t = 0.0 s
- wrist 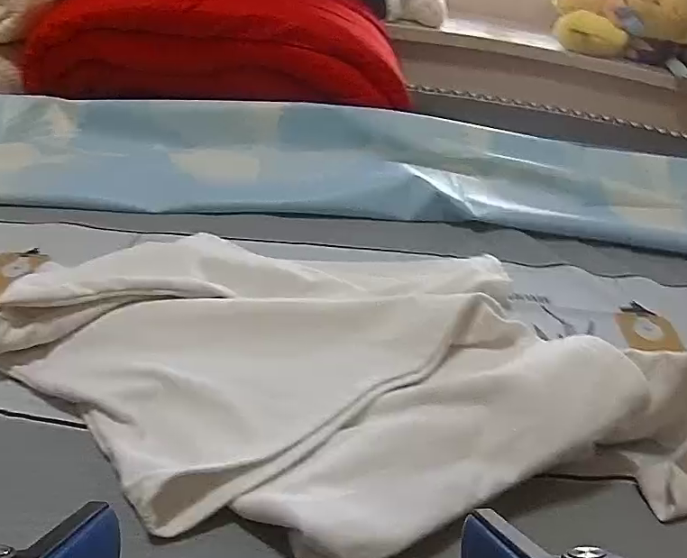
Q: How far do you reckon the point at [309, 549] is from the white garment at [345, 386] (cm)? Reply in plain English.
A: As the crow flies, the point at [309, 549] to the white garment at [345, 386] is 13.1 cm.
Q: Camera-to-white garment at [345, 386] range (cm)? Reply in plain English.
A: The white garment at [345, 386] sits 44.5 cm from the camera.
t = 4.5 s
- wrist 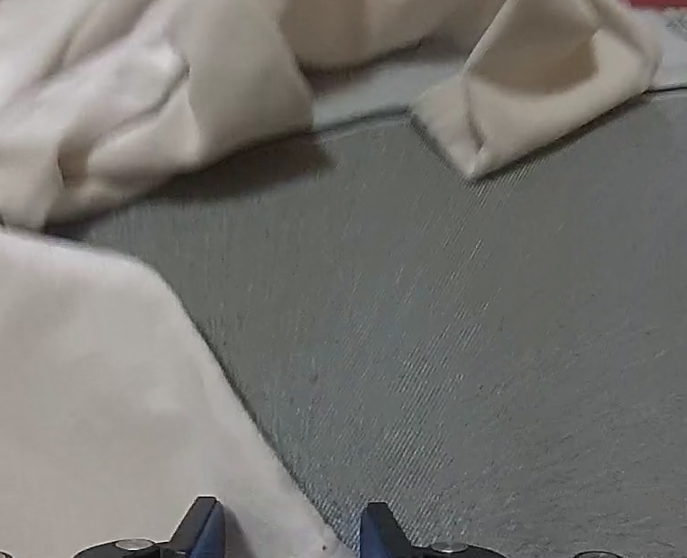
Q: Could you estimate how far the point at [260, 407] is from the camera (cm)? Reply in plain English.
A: The camera sees the point at [260, 407] at a depth of 20.8 cm.
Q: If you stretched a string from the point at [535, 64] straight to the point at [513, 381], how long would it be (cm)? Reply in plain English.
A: The point at [535, 64] and the point at [513, 381] are 12.5 cm apart.
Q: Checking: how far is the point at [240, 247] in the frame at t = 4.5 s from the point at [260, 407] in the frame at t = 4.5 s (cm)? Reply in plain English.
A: The distance from the point at [240, 247] in the frame at t = 4.5 s to the point at [260, 407] in the frame at t = 4.5 s is 6.2 cm.
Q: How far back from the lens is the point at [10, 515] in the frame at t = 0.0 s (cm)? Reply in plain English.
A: From the look of it, the point at [10, 515] in the frame at t = 0.0 s is 34.9 cm from the camera.
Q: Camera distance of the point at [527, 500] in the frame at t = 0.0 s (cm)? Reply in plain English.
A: The depth of the point at [527, 500] in the frame at t = 0.0 s is 40.0 cm.
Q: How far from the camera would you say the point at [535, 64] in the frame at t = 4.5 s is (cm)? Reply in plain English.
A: The point at [535, 64] in the frame at t = 4.5 s appears at a camera distance of 25.0 cm.
